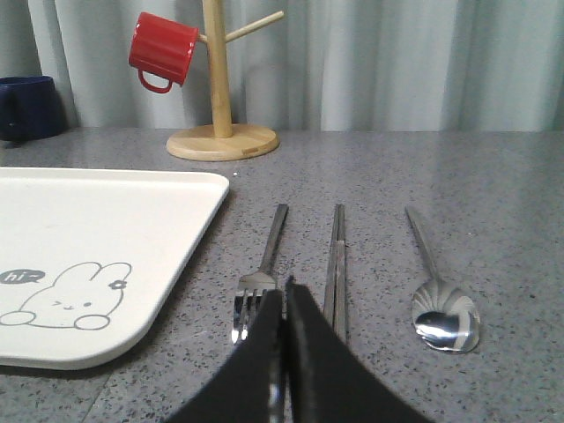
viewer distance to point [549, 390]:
8.1 in
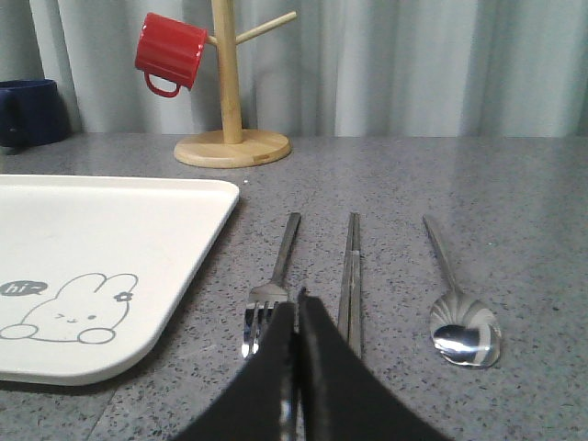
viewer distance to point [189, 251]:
13.5 in
